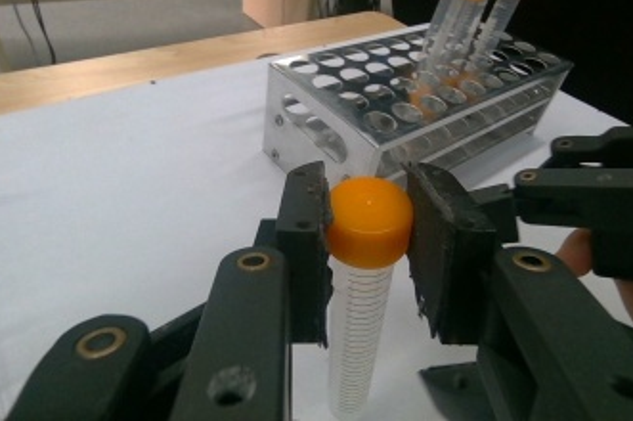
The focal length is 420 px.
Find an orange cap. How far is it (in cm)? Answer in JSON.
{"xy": [370, 221], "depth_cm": 8.5}
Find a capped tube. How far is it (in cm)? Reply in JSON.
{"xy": [362, 278], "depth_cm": 9.1}
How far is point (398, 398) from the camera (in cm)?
19.8
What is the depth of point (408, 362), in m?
0.212
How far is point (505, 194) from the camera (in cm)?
14.7
